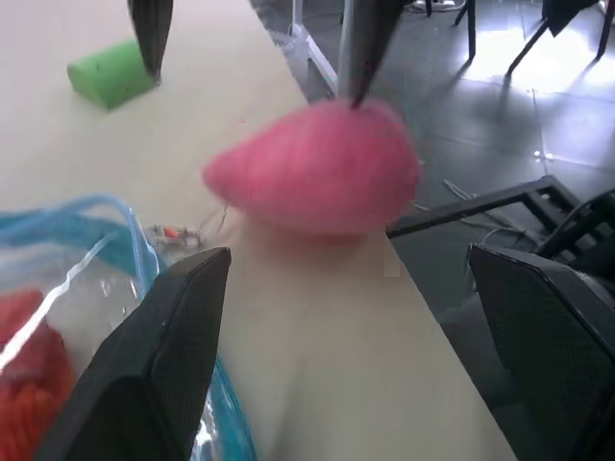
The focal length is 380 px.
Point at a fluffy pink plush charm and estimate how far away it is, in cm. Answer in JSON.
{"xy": [333, 168], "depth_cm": 13.6}
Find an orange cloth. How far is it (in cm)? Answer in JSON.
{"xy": [36, 381], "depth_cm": 13.8}
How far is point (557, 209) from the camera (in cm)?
110.7
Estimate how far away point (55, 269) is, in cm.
18.7
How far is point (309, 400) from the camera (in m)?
0.157
